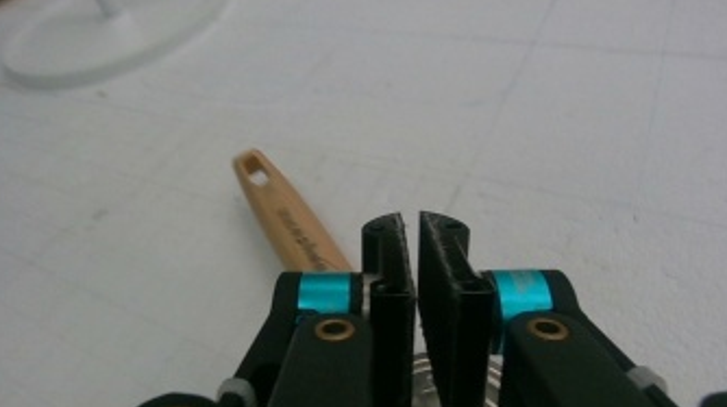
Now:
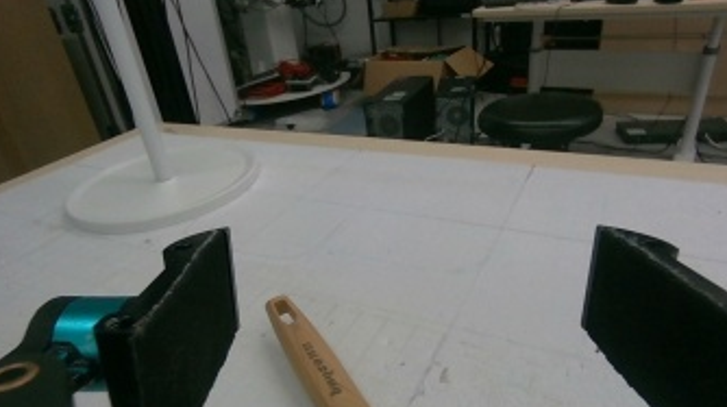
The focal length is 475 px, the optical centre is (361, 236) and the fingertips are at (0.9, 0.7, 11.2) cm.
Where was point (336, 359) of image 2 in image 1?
[320, 227]
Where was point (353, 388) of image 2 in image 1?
[342, 262]
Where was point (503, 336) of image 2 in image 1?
[534, 184]
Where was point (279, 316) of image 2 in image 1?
[249, 177]
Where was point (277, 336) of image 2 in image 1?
[248, 201]
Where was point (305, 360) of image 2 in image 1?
[281, 230]
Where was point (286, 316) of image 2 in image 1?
[259, 175]
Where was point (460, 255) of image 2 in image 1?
[479, 83]
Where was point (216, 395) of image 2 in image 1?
[184, 274]
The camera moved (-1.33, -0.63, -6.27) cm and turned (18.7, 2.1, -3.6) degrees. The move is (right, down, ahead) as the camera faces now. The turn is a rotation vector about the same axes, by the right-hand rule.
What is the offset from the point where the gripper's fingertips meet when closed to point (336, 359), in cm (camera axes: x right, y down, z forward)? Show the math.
Same point in image 1: (320, 227)
Lens distortion: small
Without the rotation = (320, 227) rotated by (-18.7, -2.1, 3.6) degrees = (295, 384)
Parallax in x = 295 - 336 = -41 px
Pixels from centre = 295 - 361 = -66 px
Depth = (focal length * move right - pixels from centre * move ahead) / parallax = (475 * (-1.33) - (-66) * (-6.27)) / (-41) = (-631.75 - 413.82) / (-41) = -1045.57 / (-41) = 25.5 cm
Right of the camera = (x - centre x) * depth / focal length = (336 - 361) * 25.5 / 475 = -1.3 cm
Down from the camera = (y - centre y) * depth / focal length = (359 - 236) * 25.5 / 475 = 6.6 cm
From the fingertips = (right, down, depth) - fingertips = (-1.3, 6.6, 25.5) - (0.9, 0.7, 11.2) = (-2.2, 5.9, 14.3) cm
Would closing now pinch that exact spot? no
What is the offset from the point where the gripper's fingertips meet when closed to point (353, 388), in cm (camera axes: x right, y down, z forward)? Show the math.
Same point in image 1: (342, 262)
Lens distortion: small
Without the rotation = (342, 262) rotated by (-18.7, -2.1, 3.6) degrees = (315, 424)
Parallax in x = 315 - 353 = -38 px
Pixels from centre = 315 - 361 = -46 px
Depth = (focal length * move right - pixels from centre * move ahead) / parallax = (475 * (-1.33) - (-46) * (-6.27)) / (-38) = (-631.75 - 288.42) / (-38) = -920.17 / (-38) = 24.2 cm
Right of the camera = (x - centre x) * depth / focal length = (353 - 361) * 24.2 / 475 = -0.4 cm
Down from the camera = (y - centre y) * depth / focal length = (388 - 236) * 24.2 / 475 = 7.7 cm
From the fingertips = (right, down, depth) - fingertips = (-0.4, 7.7, 24.2) - (0.9, 0.7, 11.2) = (-1.3, 7.0, 13.0) cm
Would closing now pinch that exact spot? no
